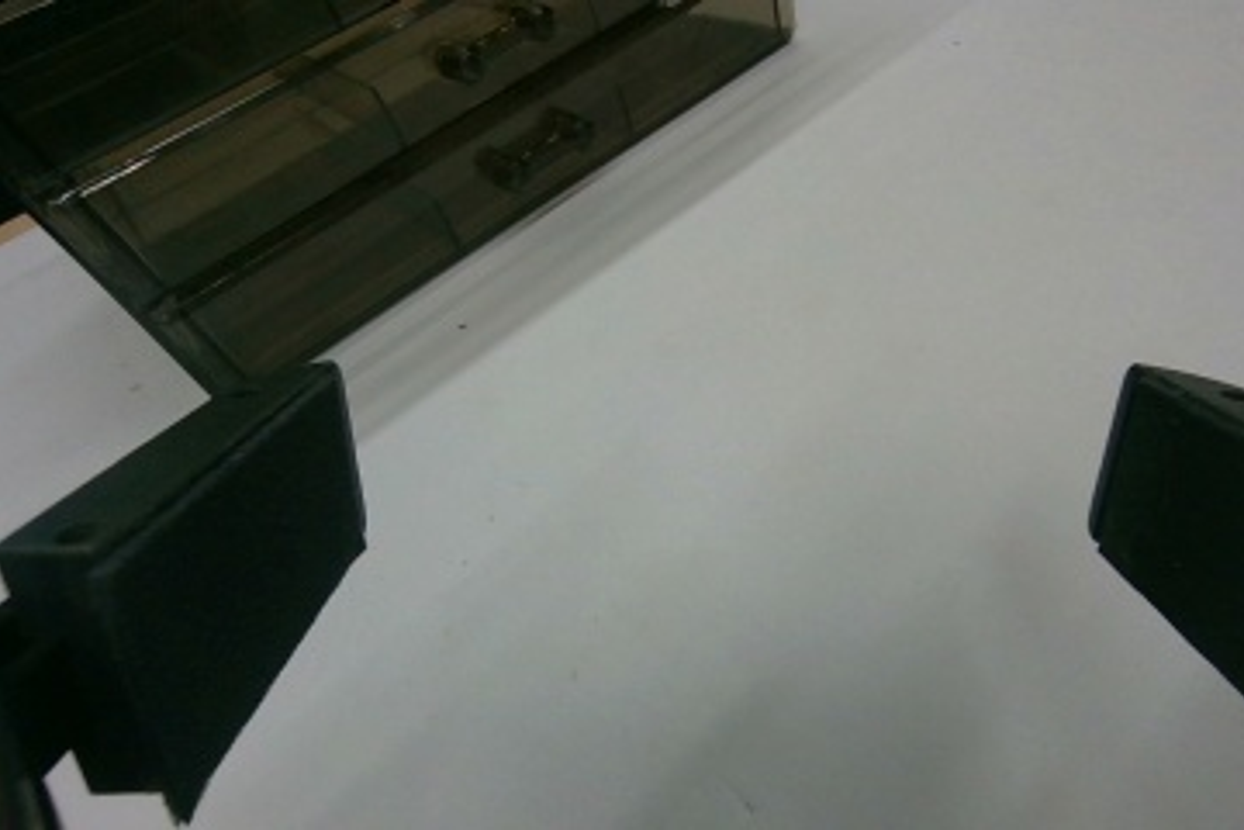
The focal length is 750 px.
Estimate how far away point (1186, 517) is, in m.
0.078
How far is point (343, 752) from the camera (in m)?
0.144
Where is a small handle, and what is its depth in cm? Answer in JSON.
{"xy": [513, 164], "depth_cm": 22.6}
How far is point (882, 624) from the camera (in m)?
0.129
